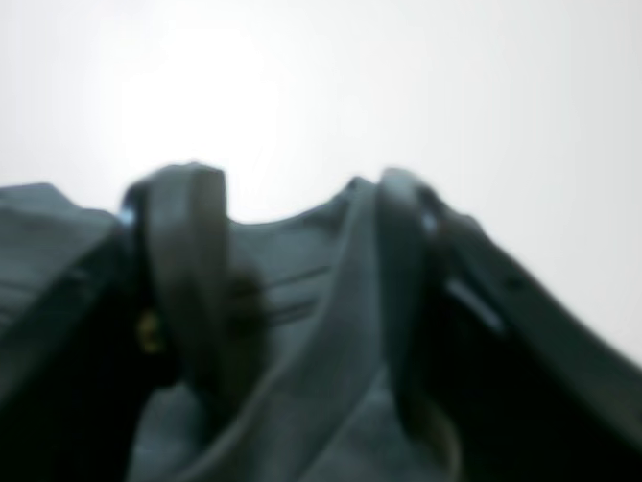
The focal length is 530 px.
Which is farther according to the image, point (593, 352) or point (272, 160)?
point (272, 160)

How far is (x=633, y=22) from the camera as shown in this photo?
0.23 metres

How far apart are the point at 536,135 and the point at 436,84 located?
45mm

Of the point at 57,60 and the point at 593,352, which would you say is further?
the point at 57,60

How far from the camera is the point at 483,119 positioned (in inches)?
8.42

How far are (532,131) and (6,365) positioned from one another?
0.20m

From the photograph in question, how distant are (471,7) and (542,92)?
4.9 centimetres

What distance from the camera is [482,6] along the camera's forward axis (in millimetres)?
231

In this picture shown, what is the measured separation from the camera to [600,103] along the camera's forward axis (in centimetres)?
22.0

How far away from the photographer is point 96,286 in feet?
0.27

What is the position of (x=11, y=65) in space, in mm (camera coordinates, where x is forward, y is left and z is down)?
(202, 122, -69)

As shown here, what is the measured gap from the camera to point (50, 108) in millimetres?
199

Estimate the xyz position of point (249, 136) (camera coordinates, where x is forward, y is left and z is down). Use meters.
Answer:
(0.203, 0.028, -0.040)

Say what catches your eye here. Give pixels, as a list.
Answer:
- t-shirt (279,434)

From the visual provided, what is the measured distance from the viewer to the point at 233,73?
210mm

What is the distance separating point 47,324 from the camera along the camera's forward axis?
0.07 meters

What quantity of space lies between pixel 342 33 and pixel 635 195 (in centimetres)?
13.3
